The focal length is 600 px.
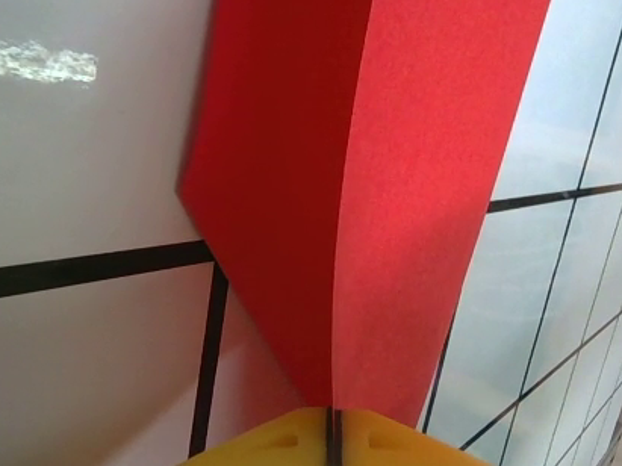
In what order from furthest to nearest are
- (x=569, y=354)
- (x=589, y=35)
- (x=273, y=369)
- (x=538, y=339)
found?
(x=569, y=354) > (x=538, y=339) > (x=589, y=35) > (x=273, y=369)

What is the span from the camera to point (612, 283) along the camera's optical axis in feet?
1.233

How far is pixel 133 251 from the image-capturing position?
0.086 meters

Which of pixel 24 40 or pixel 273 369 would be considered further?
pixel 273 369

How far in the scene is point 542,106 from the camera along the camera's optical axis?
19.1 cm

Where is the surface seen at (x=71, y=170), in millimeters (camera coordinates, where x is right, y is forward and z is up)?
(-30, 75, 8)

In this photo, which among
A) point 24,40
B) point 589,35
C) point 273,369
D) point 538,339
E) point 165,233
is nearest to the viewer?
point 24,40

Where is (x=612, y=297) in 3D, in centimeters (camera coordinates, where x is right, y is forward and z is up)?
(19.9, 39.0, -4.3)

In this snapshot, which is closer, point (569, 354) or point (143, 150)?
point (143, 150)

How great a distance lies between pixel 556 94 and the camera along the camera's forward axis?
0.198 metres

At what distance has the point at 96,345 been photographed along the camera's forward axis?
8.6 centimetres

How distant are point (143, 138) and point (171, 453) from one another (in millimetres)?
56

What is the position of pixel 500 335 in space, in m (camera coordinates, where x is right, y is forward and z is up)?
(0.072, 0.228, -0.039)

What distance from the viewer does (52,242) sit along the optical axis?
0.076 meters

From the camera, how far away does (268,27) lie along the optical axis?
81 mm

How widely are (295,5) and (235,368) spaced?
65 millimetres

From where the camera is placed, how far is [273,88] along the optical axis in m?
0.082

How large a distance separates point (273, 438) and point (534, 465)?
0.327 m

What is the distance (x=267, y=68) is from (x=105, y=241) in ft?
0.106

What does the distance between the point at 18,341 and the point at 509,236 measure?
0.540ft

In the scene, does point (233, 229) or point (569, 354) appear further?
point (569, 354)

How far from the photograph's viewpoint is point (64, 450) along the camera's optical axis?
8.8cm

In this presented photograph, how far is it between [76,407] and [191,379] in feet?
0.070
